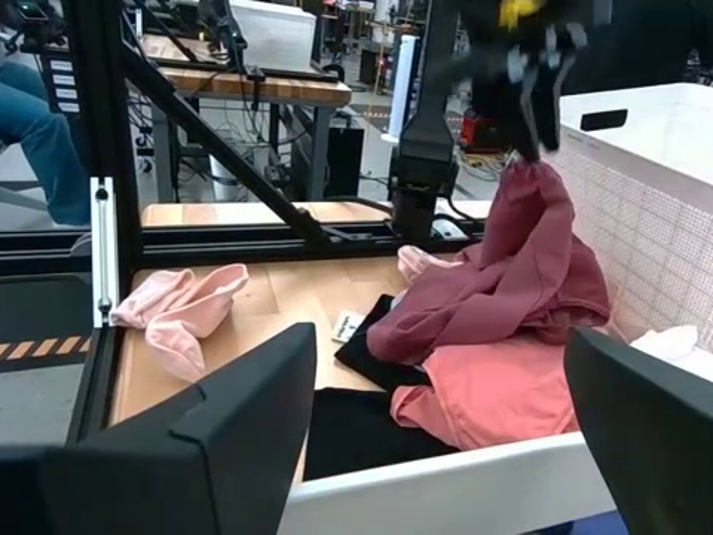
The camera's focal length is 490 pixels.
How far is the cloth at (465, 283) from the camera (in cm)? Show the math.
Actual size ~ 18.0 cm
Endpoints: (381, 320), (575, 237)
Size in the image = sqrt((575 - 381)**2 + (320 - 237)**2) = 211 px
Depth = focal length * actual size / size in the image = 490 * 18.0 / 211 = 41.8 cm
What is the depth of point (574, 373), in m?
0.102
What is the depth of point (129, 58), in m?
0.446
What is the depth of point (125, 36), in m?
0.445
